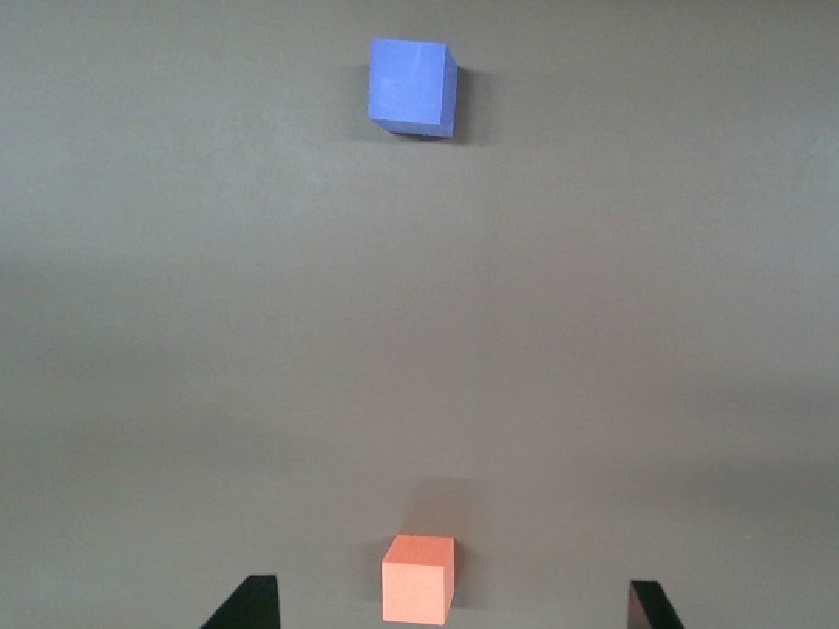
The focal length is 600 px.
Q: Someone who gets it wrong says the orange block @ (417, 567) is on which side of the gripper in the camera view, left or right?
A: Right.
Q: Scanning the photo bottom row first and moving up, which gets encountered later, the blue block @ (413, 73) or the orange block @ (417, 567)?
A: The blue block.
